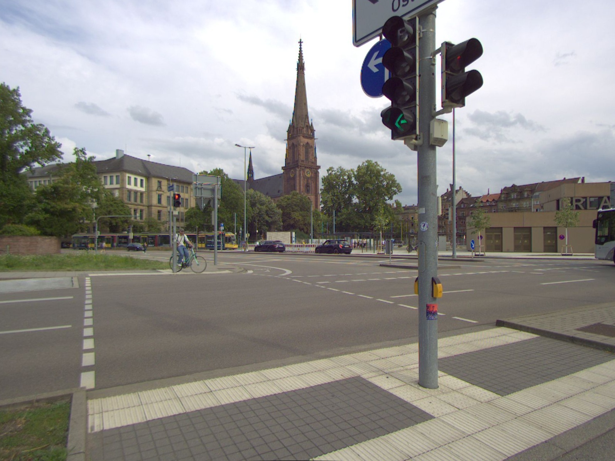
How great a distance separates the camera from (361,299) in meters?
8.25

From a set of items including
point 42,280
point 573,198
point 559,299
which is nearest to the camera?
point 559,299

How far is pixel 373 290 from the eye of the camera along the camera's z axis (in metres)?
9.52

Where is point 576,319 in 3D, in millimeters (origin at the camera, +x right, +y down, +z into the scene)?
(4262, 1363, 6087)

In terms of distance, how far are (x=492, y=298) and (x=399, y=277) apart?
13.2 feet

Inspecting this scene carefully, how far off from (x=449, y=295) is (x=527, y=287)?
10.0 ft

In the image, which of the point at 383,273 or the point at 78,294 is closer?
the point at 78,294

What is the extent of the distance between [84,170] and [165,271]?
54194 millimetres

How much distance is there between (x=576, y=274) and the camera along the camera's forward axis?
1349 centimetres

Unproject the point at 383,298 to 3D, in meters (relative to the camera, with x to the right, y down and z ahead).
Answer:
(1.67, 1.45, 8.43)

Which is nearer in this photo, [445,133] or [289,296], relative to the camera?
[445,133]

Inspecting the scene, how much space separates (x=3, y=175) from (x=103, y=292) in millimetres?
57264

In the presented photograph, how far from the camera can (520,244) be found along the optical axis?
44.9m

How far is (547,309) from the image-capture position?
6861 millimetres

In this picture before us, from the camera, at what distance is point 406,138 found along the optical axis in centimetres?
363

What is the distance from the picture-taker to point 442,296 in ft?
29.0

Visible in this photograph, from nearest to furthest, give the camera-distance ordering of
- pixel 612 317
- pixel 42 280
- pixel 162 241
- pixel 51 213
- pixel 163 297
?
1. pixel 612 317
2. pixel 163 297
3. pixel 42 280
4. pixel 51 213
5. pixel 162 241

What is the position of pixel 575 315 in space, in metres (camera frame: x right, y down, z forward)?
(4.45, 1.37, 6.39)

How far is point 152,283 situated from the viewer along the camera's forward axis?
33.1ft

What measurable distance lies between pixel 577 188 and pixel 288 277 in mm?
44377

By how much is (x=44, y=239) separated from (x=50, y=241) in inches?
86.3

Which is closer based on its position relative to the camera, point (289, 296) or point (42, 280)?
point (289, 296)

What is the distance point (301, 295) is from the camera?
8629 mm
